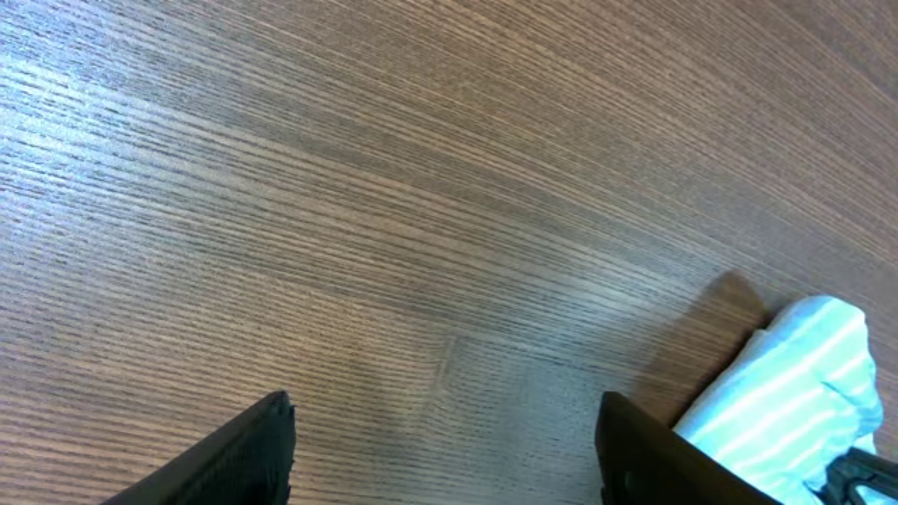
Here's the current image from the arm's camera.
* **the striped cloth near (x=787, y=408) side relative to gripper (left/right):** right
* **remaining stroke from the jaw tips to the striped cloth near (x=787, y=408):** 69 mm
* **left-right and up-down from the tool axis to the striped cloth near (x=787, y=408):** right by 140 mm, down by 68 mm
